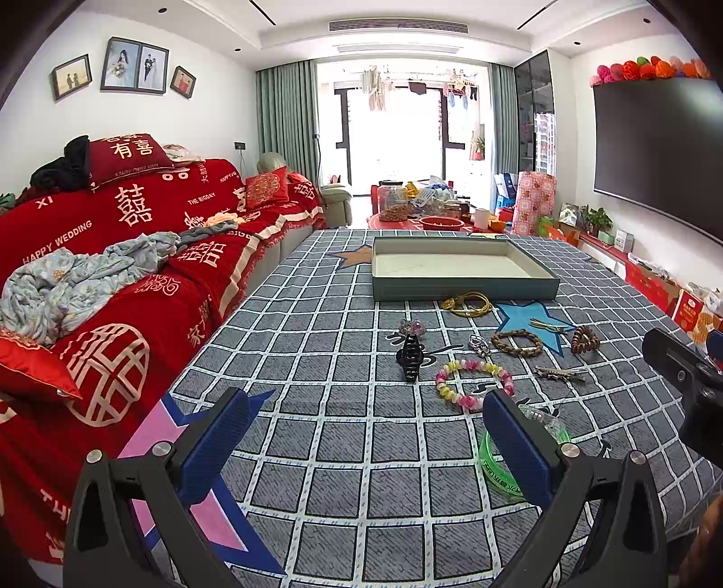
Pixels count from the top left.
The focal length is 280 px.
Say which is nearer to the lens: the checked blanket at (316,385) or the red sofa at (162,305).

It's the checked blanket.

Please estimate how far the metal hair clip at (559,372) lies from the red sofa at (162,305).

Around 94.3 cm.

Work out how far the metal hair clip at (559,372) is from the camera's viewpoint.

It's roughly 22.6 cm from the lens.

